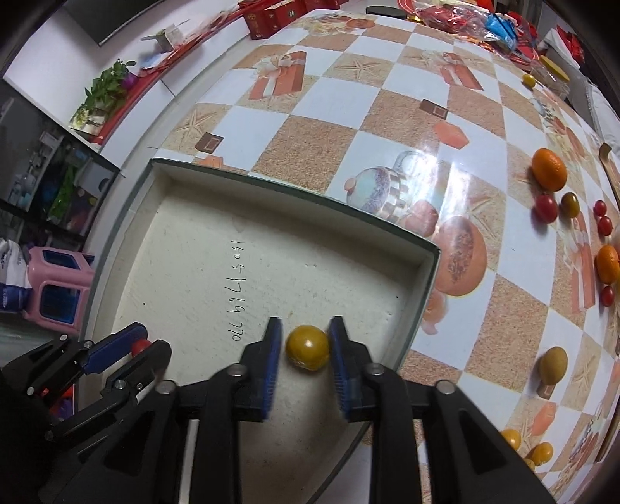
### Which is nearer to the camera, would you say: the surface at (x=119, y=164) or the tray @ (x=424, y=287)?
the tray @ (x=424, y=287)

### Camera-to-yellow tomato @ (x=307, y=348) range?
10.7 cm

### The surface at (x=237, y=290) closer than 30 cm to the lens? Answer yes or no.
yes

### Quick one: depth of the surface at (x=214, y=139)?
18.2 cm

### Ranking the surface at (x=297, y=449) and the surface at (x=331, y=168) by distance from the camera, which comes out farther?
the surface at (x=331, y=168)

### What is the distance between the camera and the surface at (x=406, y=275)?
12.7 cm

